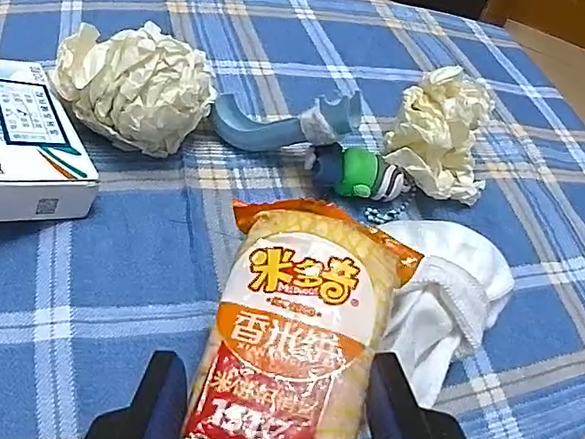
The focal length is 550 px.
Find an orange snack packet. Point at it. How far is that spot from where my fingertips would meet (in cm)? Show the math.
Where the fingertips would meet: at (280, 369), depth ≈ 13.1 cm
Orange snack packet: at (289, 377), depth ≈ 10.9 cm
Ahead = object depth - fingertip depth = 10.9 - 13.1 = -2.2 cm
Right of the fingertips ≈ 0.2 cm
Down from the fingertips ≈ -0.4 cm
Straight-line distance = √(ahead² + right² + down²) = √((-2.2)² + 0.2² + (-0.4)²) = 2.2 cm
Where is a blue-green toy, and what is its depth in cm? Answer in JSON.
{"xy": [328, 155], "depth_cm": 22.6}
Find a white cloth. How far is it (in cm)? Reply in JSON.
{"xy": [449, 297], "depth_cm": 17.0}
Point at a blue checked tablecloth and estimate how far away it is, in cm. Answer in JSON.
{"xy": [22, 350], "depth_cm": 16.2}
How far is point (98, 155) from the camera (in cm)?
22.5
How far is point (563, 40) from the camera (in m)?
1.953
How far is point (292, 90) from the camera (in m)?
0.284
